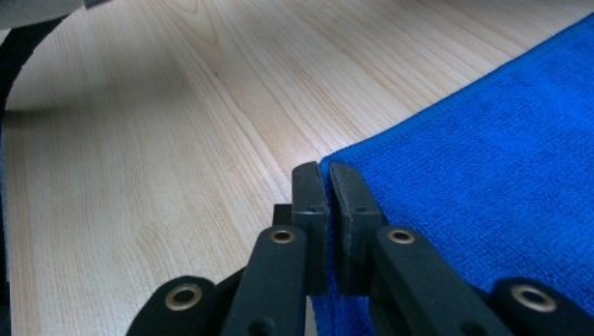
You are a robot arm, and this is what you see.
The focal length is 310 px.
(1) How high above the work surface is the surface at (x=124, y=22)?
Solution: Roughly 0.0 cm
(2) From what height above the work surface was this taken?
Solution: Roughly 11.6 cm
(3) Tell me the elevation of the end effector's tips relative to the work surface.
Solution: Roughly 1.6 cm
